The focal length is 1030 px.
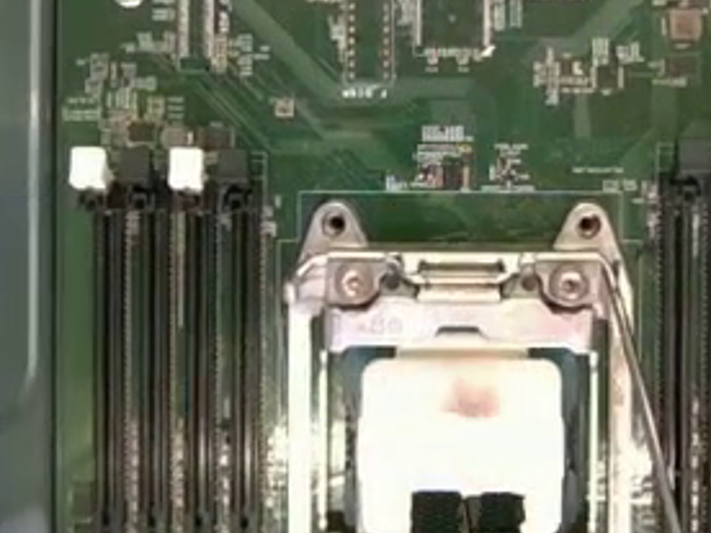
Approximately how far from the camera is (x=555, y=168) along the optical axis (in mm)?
223

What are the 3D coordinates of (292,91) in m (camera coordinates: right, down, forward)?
(-0.014, -0.039, 0.226)

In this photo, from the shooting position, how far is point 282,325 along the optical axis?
0.230 metres

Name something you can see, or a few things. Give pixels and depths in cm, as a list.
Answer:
- motherboard (624, 27): 21.9 cm
- cpu cover (444, 279): 22.1 cm

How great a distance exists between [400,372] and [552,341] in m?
0.033

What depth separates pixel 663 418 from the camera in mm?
225

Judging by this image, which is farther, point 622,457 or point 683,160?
point 622,457

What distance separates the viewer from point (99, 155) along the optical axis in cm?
21.2

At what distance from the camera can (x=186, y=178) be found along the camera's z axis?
0.693 feet

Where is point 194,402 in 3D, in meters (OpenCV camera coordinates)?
(-0.035, 0.029, 0.231)

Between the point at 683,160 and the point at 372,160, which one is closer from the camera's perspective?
the point at 683,160

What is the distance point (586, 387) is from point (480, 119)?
6.2 centimetres

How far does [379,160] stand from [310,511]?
0.257 feet

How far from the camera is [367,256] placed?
8.81 inches

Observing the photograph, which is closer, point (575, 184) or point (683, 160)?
point (683, 160)

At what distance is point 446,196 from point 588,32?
0.158ft

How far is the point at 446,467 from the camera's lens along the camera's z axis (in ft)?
0.734

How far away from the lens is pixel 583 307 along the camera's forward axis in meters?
0.220
